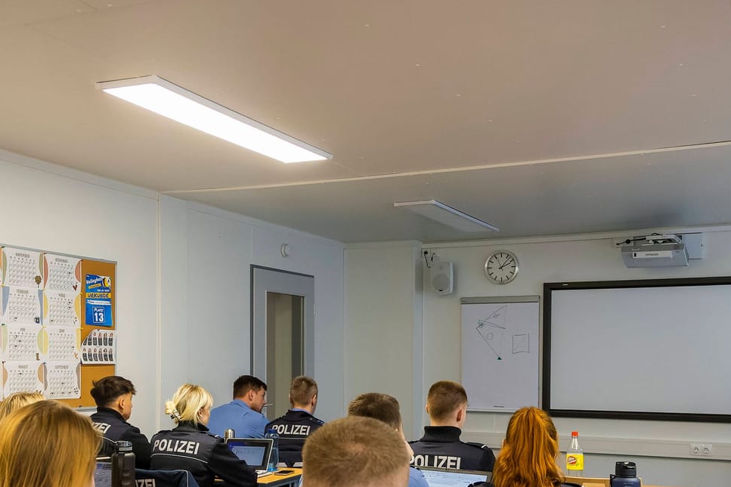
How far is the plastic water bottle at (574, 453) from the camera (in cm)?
458.6
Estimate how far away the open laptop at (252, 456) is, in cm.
516.8
